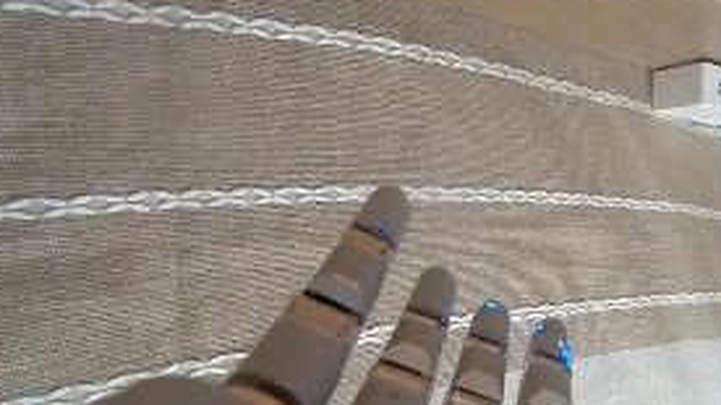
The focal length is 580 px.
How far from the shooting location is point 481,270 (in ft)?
1.689

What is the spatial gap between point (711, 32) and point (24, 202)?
1.786 feet

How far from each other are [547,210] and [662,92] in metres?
0.218

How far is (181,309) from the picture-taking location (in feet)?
1.375

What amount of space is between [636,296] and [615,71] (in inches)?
8.84

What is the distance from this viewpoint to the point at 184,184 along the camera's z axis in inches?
16.79

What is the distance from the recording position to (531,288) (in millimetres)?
537

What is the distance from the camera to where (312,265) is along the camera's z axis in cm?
45.3

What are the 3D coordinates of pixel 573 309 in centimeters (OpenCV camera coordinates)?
(21.4, 9.7, 55.8)

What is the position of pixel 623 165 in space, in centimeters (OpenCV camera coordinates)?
(28.1, -4.0, 60.0)

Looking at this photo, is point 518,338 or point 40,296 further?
point 518,338

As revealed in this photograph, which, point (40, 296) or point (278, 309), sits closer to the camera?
point (40, 296)

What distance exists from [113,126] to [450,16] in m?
0.262

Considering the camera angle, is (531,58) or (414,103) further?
(531,58)

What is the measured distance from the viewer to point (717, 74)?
23.74 inches

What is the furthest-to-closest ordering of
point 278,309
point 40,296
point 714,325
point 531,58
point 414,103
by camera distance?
point 714,325 > point 531,58 > point 414,103 > point 278,309 > point 40,296

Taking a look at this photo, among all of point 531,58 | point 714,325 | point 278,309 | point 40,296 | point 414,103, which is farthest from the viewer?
point 714,325

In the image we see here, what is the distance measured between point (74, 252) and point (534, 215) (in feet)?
1.170

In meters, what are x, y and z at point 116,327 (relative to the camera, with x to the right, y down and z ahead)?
(-0.145, 0.076, 0.405)

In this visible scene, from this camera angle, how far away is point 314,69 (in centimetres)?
46.7

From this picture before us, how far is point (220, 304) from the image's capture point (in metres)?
0.428

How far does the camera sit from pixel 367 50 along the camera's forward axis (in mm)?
484

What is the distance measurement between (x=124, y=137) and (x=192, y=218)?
55 mm
